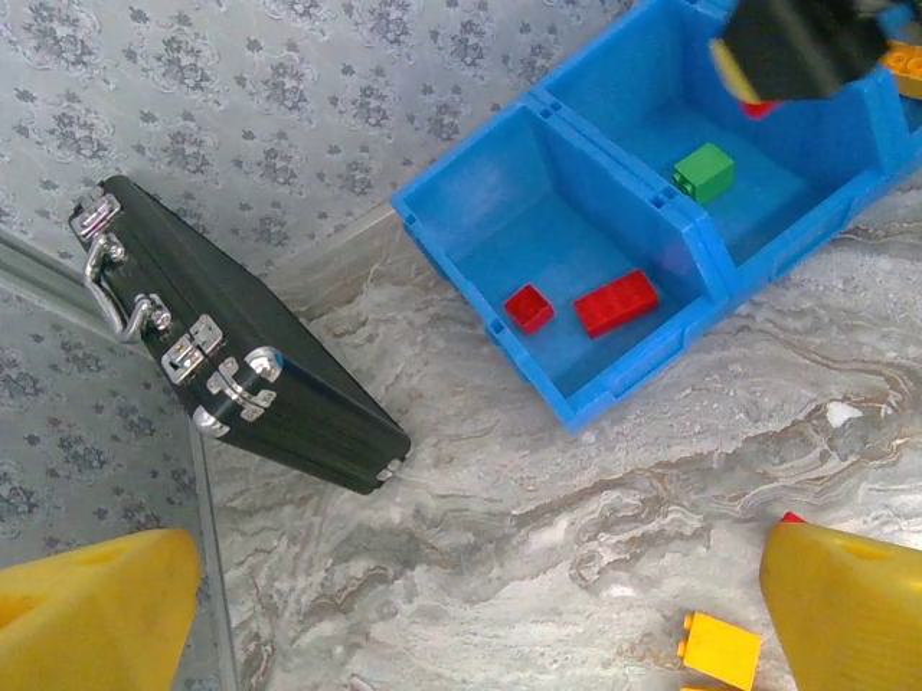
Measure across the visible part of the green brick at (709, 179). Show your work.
Real size ≈ 4.6 cm
Opposite edges: (690, 152), (720, 195)
Size in the image = √((720 − 690)² + (195 − 152)²) = 52 px
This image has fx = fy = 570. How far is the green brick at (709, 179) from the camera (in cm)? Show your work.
Depth = focal length × real size ÷ size in the image = 570 × 4.6 ÷ 52 = 50.4 cm
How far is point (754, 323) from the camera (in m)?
0.45
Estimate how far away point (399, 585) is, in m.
0.46
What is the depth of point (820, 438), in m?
0.40
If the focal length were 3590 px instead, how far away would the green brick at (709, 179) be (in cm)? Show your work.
Depth = focal length × real size ÷ size in the image = 3590 × 4.6 ÷ 52 = 317.6 cm
